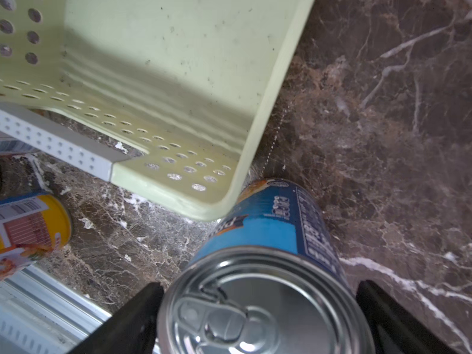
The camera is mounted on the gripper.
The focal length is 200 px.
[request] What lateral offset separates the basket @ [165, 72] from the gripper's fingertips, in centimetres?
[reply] 8.1 cm to the left
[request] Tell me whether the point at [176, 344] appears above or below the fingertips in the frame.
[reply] below
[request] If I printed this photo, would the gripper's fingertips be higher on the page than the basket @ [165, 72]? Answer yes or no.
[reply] no
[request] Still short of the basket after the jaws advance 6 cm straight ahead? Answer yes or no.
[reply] yes
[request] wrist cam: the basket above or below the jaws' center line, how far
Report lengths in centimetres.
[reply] 8.7 cm up
